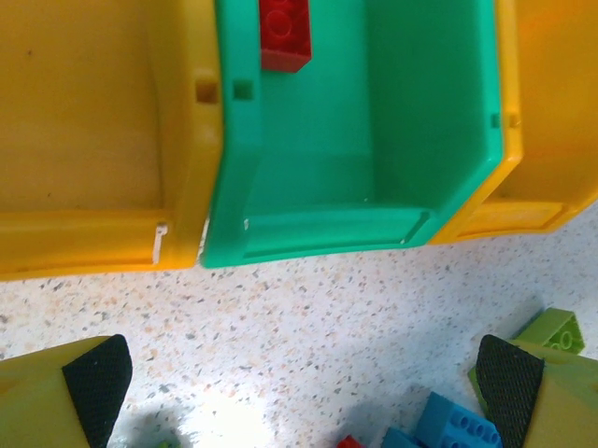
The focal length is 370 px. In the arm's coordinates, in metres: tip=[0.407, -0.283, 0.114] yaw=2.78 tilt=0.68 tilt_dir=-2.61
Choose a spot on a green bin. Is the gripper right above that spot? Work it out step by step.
Green bin: pixel (317, 233)
Going straight down, the gripper lands at: (213, 298)
Error right in the image ≈ 0.035 m
Error up in the image ≈ 0.032 m
Image right, in the arm's axes = (cos(yaw), sin(yaw)) = (cos(2.78), sin(2.78)) = (-0.935, 0.354)
Image up, in the arm's axes = (-sin(yaw), cos(yaw)) = (-0.354, -0.935)
Move = error right × image right + error up × image up = 0.035 × (-0.935, 0.354) + 0.032 × (-0.354, -0.935) = (-0.044, -0.018) m
Target = tip + move = (0.407, -0.283) + (-0.044, -0.018) = (0.363, -0.301) m
Length of the move = √((-0.044)² + (-0.018)²) = 0.048 m
Lined up (within 0.02 m)? 0.048 ≥ 0.02, so no
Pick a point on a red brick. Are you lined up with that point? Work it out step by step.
Red brick: pixel (284, 33)
Going straight down, the gripper lands at: (213, 298)
Error right in the image ≈ 0.025 m
Error up in the image ≈ 0.128 m
Image right, in the arm's axes = (cos(yaw), sin(yaw)) = (cos(2.78), sin(2.78)) = (-0.935, 0.354)
Image up, in the arm's axes = (-sin(yaw), cos(yaw)) = (-0.354, -0.935)
Move = error right × image right + error up × image up = 0.025 × (-0.935, 0.354) + 0.128 × (-0.354, -0.935) = (-0.069, -0.111) m
Target = tip + move = (0.407, -0.283) + (-0.069, -0.111) = (0.338, -0.394) m
Length of the move = √((-0.069)² + (-0.111)²) = 0.131 m
Lined up (within 0.02 m)? 0.131 ≥ 0.02, so no
